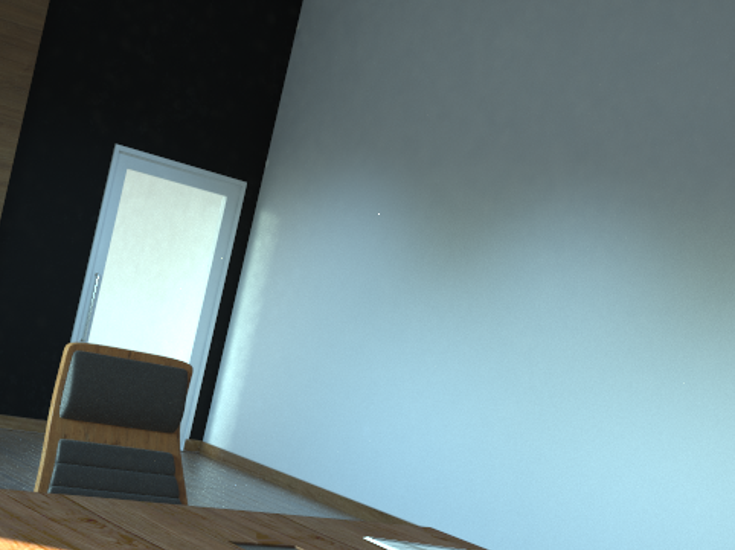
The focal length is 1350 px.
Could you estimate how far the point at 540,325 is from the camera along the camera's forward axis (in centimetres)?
830

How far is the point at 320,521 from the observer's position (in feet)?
11.7

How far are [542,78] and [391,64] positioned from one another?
1489 mm

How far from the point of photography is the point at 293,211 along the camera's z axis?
10340 millimetres

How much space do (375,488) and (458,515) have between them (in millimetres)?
794

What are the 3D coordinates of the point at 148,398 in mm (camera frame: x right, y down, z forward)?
(-600, 339, 3692)

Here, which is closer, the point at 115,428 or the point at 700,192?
the point at 115,428

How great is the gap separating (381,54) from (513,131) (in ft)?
5.11

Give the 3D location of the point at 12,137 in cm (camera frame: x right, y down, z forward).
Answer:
(-240, -93, 920)

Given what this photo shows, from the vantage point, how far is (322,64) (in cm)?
1041

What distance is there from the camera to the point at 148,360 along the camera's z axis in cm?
371

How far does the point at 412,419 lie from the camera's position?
29.4ft

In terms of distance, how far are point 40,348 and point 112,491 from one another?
20.5 feet

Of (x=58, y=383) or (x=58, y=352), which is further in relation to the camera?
(x=58, y=352)

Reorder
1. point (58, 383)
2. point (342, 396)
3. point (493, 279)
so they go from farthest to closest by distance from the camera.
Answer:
point (342, 396) > point (493, 279) > point (58, 383)

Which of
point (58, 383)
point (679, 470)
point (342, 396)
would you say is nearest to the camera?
point (58, 383)

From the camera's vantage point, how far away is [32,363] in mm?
9602

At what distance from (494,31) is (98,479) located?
20.1 ft

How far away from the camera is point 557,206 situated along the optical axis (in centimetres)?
839

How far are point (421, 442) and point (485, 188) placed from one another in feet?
5.66

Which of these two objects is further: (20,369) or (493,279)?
(20,369)

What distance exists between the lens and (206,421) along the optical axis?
419 inches

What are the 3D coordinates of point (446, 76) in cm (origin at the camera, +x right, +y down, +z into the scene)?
(54, -136, 936)
